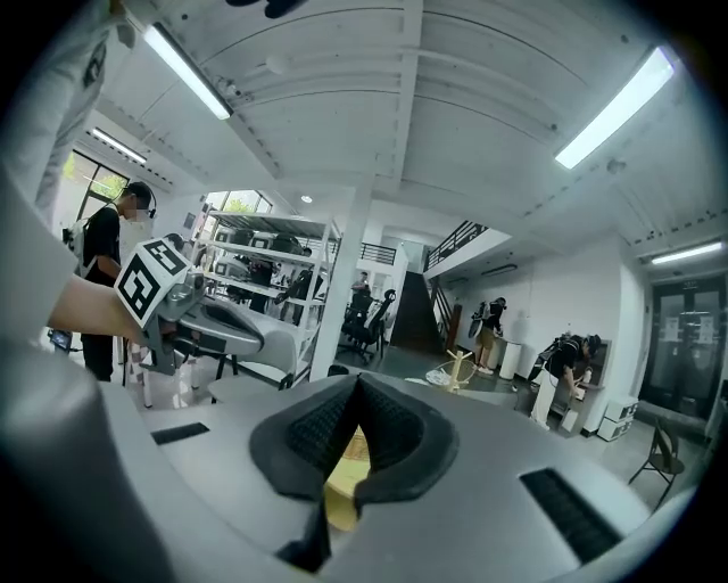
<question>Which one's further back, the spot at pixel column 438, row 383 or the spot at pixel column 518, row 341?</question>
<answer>the spot at pixel column 518, row 341</answer>
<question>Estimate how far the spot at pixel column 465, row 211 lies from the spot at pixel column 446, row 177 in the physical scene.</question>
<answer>about 0.51 metres</answer>
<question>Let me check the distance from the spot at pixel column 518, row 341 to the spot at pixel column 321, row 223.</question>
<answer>about 3.96 metres</answer>
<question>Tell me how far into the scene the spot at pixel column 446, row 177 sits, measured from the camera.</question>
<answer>about 1.73 metres</answer>
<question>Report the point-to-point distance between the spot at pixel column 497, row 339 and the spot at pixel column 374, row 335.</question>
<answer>about 2.84 metres</answer>
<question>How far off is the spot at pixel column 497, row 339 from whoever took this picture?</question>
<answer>about 3.02 metres</answer>
